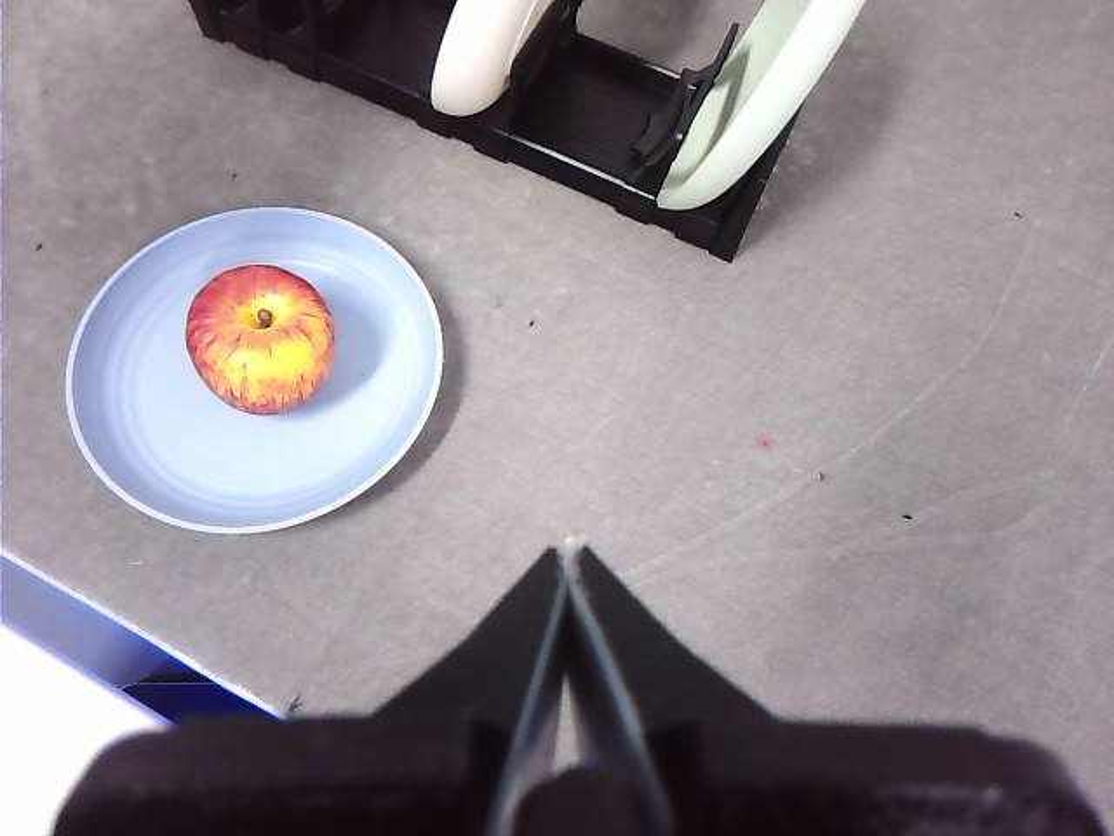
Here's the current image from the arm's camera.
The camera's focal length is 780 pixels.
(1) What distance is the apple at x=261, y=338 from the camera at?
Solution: Approximately 39.2 centimetres
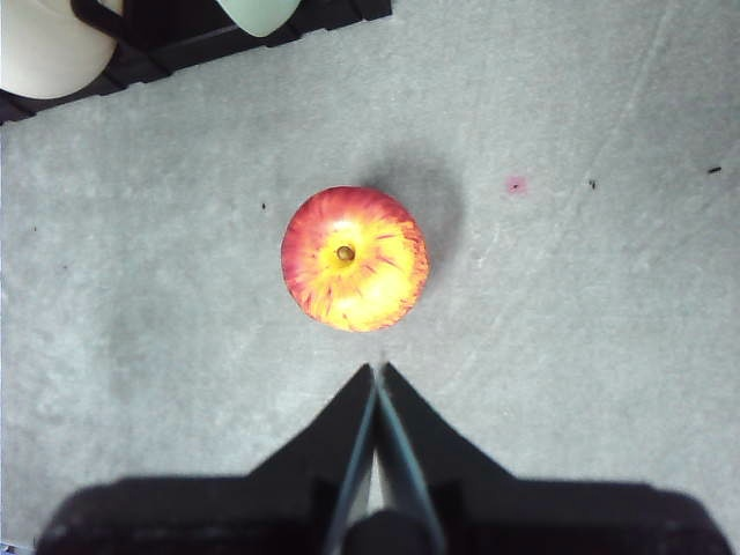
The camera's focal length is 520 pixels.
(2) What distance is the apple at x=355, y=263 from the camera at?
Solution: Approximately 25.0 centimetres
